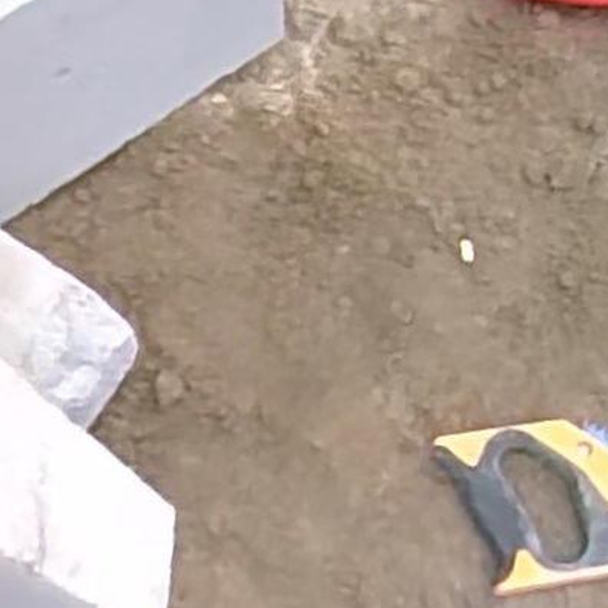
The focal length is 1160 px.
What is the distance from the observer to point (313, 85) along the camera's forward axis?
3.250 feet

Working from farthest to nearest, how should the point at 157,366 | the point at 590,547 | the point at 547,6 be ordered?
the point at 547,6, the point at 157,366, the point at 590,547

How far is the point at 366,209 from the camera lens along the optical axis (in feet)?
3.094

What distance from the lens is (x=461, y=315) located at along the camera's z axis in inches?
35.09

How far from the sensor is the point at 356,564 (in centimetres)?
82.3

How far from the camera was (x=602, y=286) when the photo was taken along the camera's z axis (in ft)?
2.944

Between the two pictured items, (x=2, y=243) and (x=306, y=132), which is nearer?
(x=2, y=243)

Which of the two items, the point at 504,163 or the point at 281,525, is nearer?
the point at 281,525

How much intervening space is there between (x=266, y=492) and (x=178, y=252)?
214mm

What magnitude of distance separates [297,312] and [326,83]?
0.711 ft

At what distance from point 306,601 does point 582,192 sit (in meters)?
0.391

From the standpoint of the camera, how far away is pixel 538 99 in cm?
98.0

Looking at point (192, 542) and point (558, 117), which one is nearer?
point (192, 542)

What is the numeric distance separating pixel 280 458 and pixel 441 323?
0.161 m

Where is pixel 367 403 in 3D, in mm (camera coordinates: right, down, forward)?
(47, 72, 854)

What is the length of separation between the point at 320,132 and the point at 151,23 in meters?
0.175

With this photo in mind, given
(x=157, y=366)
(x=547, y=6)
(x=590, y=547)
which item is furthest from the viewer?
(x=547, y=6)

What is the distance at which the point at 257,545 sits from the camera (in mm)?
828

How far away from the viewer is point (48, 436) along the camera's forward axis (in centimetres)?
54.1

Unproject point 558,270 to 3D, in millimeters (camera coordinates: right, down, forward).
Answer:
(201, -26, 909)

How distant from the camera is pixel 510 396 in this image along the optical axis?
2.825 ft

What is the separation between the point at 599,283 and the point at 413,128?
0.206 metres

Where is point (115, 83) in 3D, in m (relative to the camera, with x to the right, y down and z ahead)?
(-0.145, -0.170, 0.891)
